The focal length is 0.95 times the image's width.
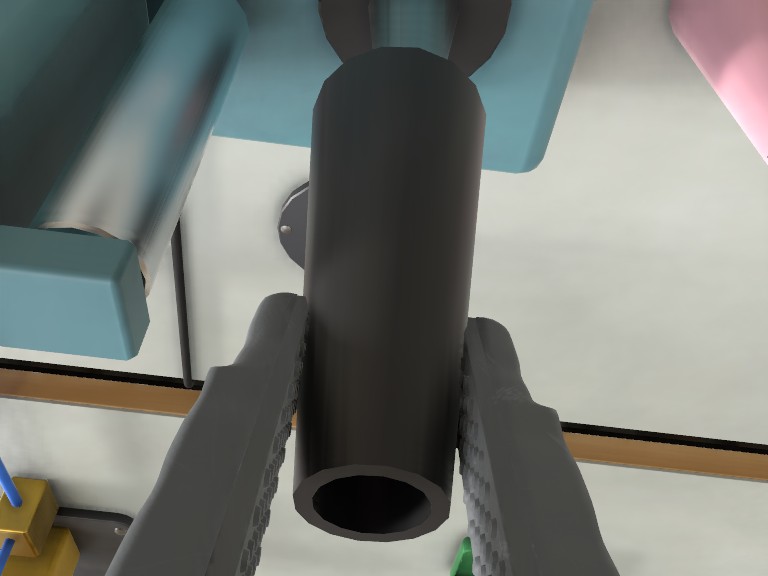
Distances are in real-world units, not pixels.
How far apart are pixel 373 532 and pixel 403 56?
0.406 feet

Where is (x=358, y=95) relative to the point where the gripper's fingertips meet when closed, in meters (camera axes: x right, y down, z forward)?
(-0.006, -0.062, 0.024)

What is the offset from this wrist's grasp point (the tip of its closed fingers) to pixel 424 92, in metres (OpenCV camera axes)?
(0.011, -0.062, 0.022)

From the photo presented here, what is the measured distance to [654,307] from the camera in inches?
20.48

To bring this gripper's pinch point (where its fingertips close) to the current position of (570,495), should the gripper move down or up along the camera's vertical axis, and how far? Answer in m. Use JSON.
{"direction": "down", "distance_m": 0.018}

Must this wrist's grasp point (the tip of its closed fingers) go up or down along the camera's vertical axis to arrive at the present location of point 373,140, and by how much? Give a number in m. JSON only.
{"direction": "up", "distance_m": 0.047}

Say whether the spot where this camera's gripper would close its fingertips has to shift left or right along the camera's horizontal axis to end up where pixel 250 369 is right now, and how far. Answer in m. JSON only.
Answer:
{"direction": "left", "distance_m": 0.023}

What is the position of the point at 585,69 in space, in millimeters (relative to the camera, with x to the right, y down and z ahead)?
(108, -117, 393)

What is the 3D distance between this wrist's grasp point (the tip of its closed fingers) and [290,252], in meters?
0.332

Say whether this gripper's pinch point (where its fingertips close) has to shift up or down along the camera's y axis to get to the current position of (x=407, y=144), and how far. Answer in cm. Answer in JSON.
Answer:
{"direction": "up", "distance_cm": 4.6}

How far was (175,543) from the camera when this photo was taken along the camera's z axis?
87 millimetres

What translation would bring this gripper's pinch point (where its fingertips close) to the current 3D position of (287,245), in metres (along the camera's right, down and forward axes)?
(-0.064, -0.040, 0.320)

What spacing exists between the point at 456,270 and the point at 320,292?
30 millimetres

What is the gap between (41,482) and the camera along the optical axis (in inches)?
29.57

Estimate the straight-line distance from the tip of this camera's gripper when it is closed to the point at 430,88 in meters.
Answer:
0.069

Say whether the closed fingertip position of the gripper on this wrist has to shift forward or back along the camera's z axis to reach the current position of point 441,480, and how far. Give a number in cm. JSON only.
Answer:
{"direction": "back", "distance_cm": 3.9}

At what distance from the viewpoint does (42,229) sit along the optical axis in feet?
0.556

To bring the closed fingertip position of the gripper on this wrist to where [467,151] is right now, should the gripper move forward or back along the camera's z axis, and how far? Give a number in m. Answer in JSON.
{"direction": "forward", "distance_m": 0.020}

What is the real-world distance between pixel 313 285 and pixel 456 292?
0.101 feet

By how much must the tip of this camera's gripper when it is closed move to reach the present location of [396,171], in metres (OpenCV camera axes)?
(0.003, -0.039, 0.002)
